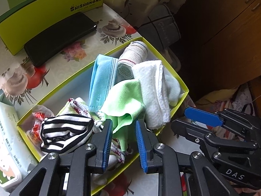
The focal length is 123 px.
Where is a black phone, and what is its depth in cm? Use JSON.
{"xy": [59, 37], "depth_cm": 21.5}
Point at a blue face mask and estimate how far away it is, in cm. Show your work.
Pixel: (102, 79)
Edge pixels: (94, 115), (108, 56)
Span in pixels = √((108 - 94)² + (115 - 56)²) = 61 px
True span ≈ 8.7 cm
Depth = focal length · true span / span in pixels = 123 · 8.7 / 61 = 17.5 cm
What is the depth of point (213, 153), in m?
0.076
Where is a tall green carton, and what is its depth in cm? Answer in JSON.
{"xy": [53, 7], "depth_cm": 17.8}
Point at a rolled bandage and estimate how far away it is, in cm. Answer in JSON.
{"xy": [134, 53], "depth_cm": 20.0}
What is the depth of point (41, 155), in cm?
13.5
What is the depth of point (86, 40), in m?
0.239
